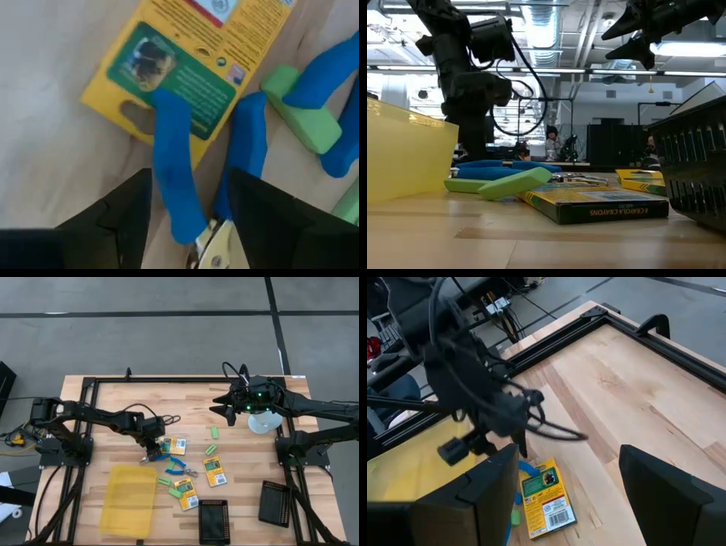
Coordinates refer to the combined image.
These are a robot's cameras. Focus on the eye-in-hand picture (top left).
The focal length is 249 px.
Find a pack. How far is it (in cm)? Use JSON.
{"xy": [191, 62], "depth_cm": 13.0}
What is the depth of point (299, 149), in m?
0.16
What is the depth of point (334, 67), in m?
0.13
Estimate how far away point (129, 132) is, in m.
0.13
